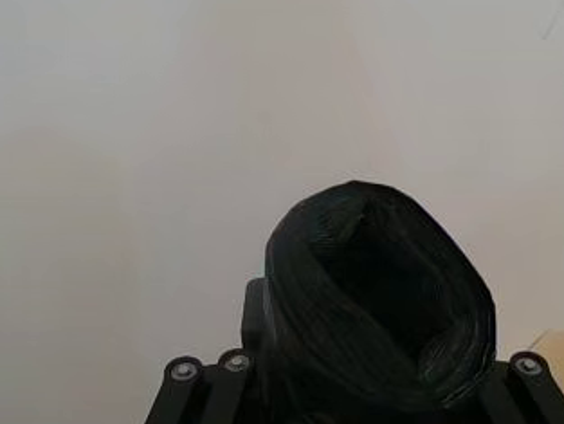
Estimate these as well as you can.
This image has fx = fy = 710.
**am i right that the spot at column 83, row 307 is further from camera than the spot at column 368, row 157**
no

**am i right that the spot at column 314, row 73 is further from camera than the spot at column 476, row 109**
no

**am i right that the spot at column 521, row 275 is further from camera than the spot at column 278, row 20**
yes

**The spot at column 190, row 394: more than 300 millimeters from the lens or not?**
no

